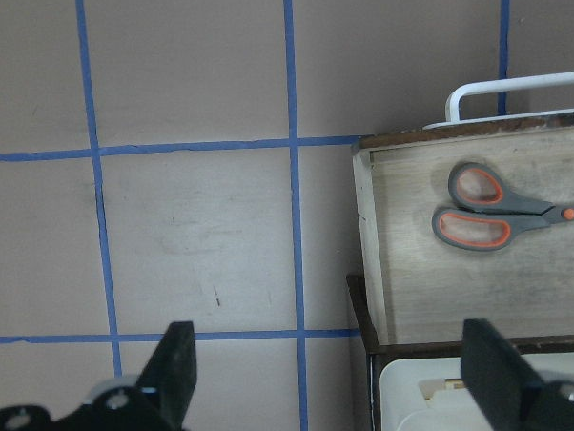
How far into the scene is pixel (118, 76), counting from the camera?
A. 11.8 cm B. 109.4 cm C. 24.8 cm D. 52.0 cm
D. 52.0 cm
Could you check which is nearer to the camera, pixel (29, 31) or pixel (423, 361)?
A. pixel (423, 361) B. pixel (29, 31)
A. pixel (423, 361)
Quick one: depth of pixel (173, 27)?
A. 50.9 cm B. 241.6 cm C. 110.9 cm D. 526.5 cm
A. 50.9 cm
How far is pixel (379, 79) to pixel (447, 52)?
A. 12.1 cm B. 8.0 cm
B. 8.0 cm
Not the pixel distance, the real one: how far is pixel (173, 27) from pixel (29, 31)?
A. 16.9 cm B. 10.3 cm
A. 16.9 cm
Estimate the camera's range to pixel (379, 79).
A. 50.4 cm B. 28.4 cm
A. 50.4 cm
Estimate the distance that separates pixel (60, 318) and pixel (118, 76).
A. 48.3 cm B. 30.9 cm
B. 30.9 cm
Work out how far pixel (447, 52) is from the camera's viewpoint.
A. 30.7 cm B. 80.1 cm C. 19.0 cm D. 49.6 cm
D. 49.6 cm
